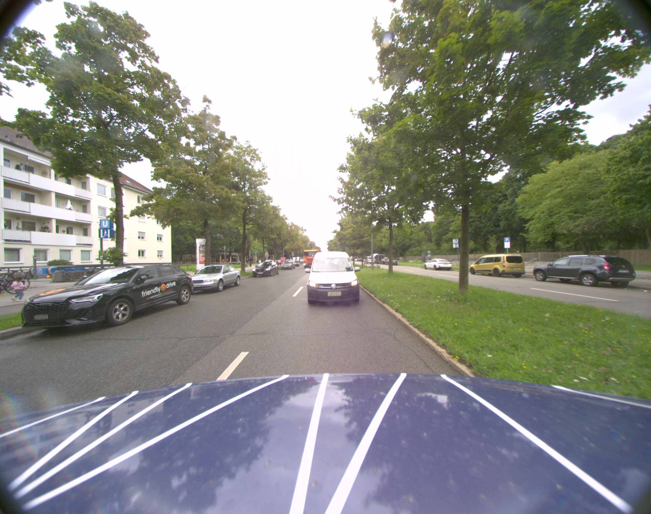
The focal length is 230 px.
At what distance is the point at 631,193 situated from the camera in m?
13.3

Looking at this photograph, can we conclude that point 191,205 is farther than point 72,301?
Yes

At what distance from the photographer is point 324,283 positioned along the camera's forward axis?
288 inches

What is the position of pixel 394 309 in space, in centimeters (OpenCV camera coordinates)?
(188, 140, 639)

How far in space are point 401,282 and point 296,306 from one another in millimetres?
6511

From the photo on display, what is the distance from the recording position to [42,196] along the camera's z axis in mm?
24700

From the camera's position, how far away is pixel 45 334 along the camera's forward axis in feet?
16.2

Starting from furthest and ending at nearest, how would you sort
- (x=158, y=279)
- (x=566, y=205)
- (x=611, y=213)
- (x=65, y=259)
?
(x=566, y=205)
(x=65, y=259)
(x=611, y=213)
(x=158, y=279)

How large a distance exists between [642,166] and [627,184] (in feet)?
5.50

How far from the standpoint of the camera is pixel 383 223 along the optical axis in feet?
47.7

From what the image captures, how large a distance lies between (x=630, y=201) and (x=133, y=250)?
171 feet

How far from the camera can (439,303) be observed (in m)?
6.88

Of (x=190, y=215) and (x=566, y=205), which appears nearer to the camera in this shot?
(x=190, y=215)

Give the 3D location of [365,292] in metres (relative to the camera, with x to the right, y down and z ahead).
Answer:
(1.73, 1.44, 10.11)

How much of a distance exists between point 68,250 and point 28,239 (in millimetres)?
3835

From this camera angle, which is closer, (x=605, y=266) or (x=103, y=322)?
(x=103, y=322)

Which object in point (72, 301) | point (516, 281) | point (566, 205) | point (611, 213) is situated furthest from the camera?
point (566, 205)

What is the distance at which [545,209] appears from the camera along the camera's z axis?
27141 millimetres

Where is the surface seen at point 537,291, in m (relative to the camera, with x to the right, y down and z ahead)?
(10.12, 1.53, 10.99)

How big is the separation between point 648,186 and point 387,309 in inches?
680

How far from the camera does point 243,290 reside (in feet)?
42.7

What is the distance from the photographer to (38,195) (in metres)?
24.5

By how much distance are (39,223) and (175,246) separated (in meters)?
27.4
